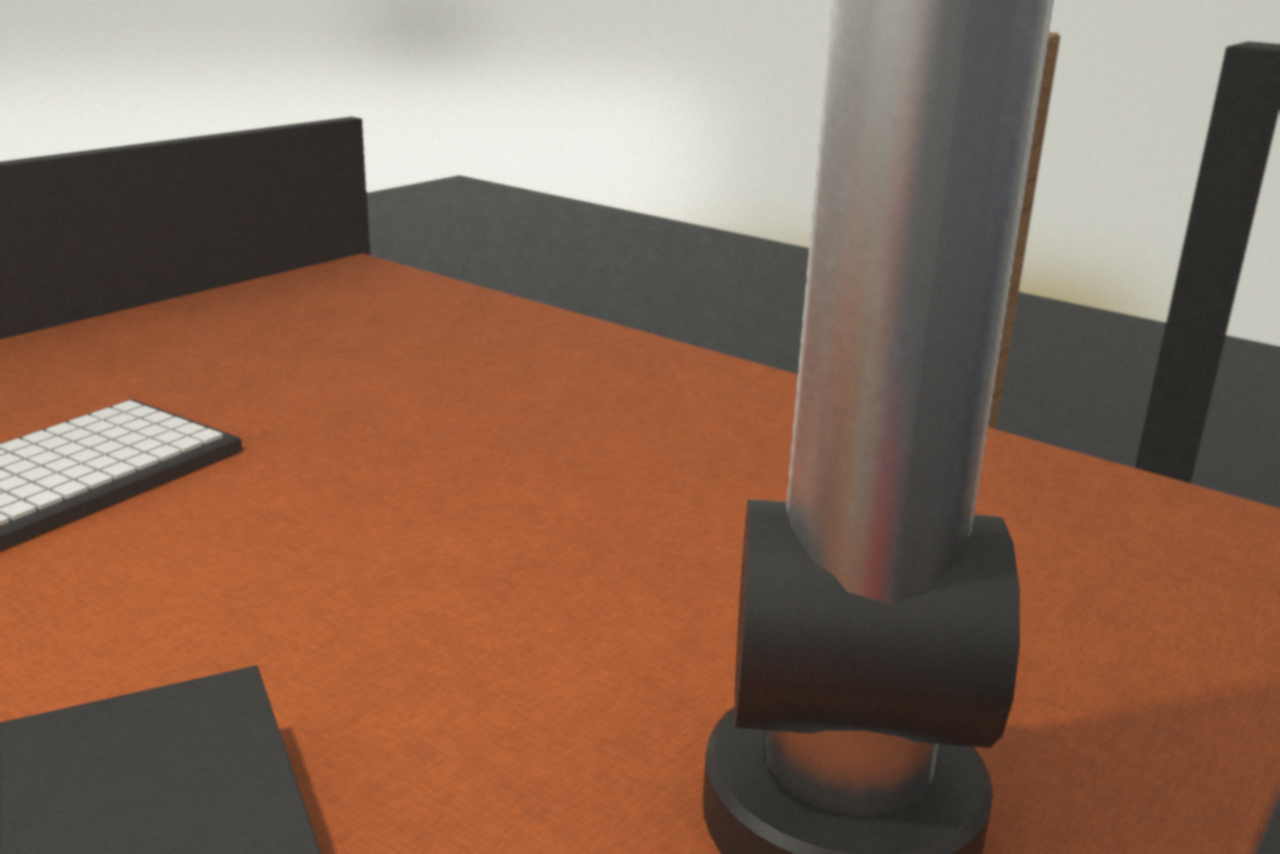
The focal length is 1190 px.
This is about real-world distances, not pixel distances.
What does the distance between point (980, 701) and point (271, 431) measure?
65.5 cm

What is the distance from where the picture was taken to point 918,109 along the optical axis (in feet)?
1.328

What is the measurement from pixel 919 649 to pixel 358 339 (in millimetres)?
813

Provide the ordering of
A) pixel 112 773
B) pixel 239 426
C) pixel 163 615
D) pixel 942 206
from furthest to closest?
pixel 239 426 > pixel 163 615 > pixel 112 773 > pixel 942 206

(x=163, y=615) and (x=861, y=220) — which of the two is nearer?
(x=861, y=220)

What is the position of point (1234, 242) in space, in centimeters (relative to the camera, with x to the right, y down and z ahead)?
(124.2, -38.5, 249.1)

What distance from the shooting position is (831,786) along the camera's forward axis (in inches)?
20.20

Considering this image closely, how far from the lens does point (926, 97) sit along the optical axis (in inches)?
15.86

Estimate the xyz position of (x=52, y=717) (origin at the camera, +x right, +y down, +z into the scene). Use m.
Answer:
(-0.268, 0.133, 0.545)

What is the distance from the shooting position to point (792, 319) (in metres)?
4.334

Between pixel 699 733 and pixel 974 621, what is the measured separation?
19.8 cm

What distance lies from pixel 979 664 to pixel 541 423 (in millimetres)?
570

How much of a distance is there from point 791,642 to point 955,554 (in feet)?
0.246

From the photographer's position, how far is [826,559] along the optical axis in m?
0.478

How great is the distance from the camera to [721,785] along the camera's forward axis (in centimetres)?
53.2

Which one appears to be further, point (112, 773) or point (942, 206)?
point (112, 773)

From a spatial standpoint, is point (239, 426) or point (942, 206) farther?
point (239, 426)

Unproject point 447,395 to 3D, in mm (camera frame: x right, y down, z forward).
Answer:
(-168, -27, 1039)

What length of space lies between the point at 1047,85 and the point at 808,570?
1.358m

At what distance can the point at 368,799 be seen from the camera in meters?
0.566

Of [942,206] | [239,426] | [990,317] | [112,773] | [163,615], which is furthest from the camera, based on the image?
[239,426]

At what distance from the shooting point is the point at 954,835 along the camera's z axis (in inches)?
19.93

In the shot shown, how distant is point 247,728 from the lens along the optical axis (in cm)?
54.2
